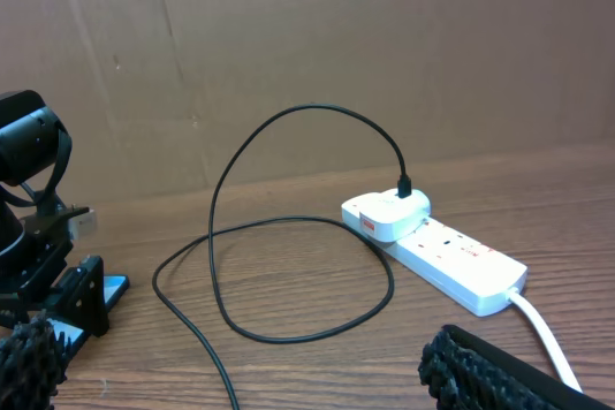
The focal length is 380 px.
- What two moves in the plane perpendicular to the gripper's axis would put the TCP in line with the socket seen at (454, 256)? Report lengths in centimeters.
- 18.2 centimeters to the right and 11.2 centimeters down
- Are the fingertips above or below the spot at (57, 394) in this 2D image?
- above
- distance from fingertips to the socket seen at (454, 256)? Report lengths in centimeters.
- 30.6 centimeters
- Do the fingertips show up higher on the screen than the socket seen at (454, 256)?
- no
